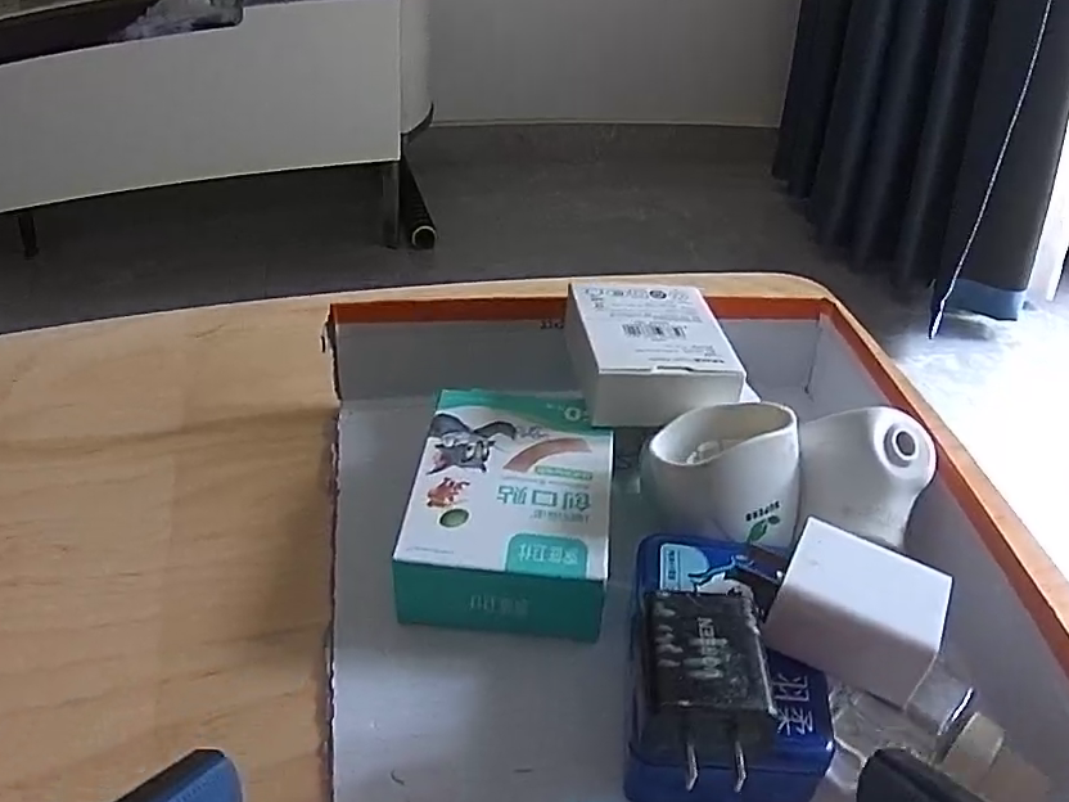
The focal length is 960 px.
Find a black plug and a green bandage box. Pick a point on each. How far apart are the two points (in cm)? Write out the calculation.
Black plug: at (706, 677), depth ≈ 22.9 cm
Green bandage box: at (506, 519), depth ≈ 30.2 cm
Difference across the image ≈ 6.5 cm
Depth difference = 30.2 - 22.9 = 7.3 cm
Distance = √(difference across the image² + depth difference²) = √(6.5² + 7.3²) = 9.8 cm
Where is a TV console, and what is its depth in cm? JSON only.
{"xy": [168, 98], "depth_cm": 99.1}
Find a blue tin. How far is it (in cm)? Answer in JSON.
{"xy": [717, 782], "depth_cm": 24.0}
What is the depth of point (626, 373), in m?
0.33
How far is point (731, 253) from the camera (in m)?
1.38
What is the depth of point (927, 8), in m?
1.08
